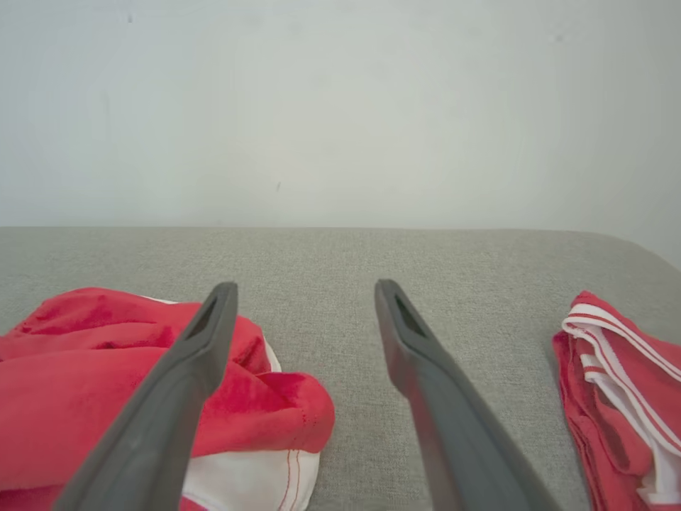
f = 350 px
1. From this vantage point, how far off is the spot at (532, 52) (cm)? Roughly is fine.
48 cm.
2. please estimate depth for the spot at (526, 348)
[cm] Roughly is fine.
26 cm.
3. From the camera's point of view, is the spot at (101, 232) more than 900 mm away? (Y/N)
N.
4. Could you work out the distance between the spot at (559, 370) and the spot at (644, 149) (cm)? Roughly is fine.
48 cm.
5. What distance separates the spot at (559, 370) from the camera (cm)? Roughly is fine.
25 cm.
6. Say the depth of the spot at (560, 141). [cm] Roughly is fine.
54 cm.
